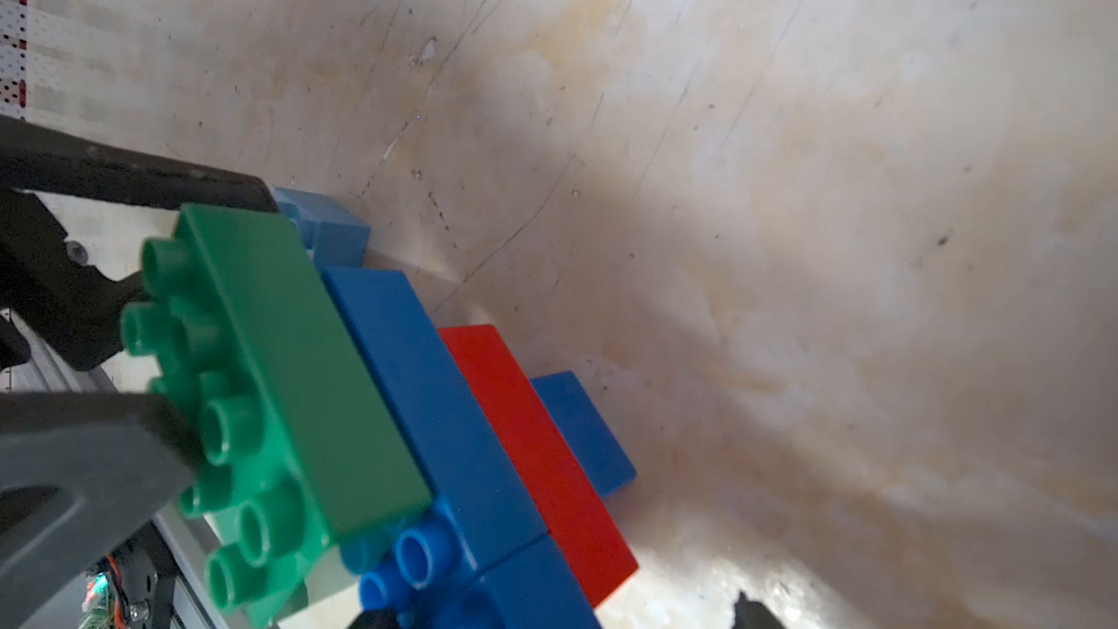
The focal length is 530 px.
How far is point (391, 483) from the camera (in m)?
0.09
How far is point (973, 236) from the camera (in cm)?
9.5
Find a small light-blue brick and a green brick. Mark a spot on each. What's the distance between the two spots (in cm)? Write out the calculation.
Small light-blue brick: pixel (334, 233), depth ≈ 18.3 cm
Green brick: pixel (308, 482), depth ≈ 7.9 cm
Offset across the image ≈ 6.9 cm
Depth offset = 18.3 - 7.9 = 10.4 cm
Straight-line distance = sqrt(offset across the image^2 + depth offset^2) = sqrt(6.9^2 + 10.4^2) = 12.5 cm
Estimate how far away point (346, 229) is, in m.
0.19
